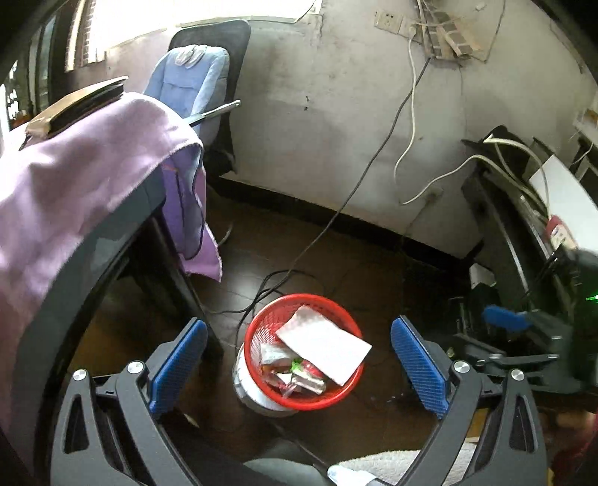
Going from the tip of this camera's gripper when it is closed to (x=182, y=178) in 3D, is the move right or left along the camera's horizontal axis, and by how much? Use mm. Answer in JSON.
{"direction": "left", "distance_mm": 111}

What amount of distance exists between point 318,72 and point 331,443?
1259 mm

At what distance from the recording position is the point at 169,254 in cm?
28.3

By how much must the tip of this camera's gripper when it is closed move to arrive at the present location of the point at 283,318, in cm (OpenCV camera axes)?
(-3.2, 8.9, 29.8)

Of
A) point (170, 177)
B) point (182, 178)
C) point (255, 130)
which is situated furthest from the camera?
point (255, 130)

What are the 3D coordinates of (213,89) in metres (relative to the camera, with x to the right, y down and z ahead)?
(-0.228, -0.433, 0.459)

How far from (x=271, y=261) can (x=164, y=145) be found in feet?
2.751

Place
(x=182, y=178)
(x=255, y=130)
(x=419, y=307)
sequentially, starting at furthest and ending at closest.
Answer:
(x=419, y=307) → (x=255, y=130) → (x=182, y=178)

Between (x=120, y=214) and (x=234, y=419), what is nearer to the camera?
(x=120, y=214)

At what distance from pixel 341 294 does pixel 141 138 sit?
89.3 centimetres

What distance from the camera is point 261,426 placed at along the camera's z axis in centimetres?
57.1

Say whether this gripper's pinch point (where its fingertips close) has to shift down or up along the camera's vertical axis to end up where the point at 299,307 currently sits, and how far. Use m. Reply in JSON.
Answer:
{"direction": "down", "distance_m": 0.064}

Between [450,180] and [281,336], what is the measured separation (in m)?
0.856

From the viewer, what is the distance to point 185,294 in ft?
1.207

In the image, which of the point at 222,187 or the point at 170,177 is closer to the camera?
the point at 170,177

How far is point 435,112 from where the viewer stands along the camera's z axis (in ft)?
1.912

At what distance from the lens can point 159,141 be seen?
0.134m

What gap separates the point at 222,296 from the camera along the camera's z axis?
0.823 m

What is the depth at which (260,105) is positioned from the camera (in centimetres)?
75.4

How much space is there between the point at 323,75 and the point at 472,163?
645 mm

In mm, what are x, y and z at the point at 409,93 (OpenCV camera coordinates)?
(366, -541, 567)

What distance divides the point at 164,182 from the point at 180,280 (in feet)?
0.579

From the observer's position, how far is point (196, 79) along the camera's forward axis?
0.474 m

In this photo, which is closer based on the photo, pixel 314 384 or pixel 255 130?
pixel 314 384

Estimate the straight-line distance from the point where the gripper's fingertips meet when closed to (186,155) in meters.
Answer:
0.158

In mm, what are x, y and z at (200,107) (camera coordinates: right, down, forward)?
(-263, -386, 472)

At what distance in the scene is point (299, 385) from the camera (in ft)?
1.243
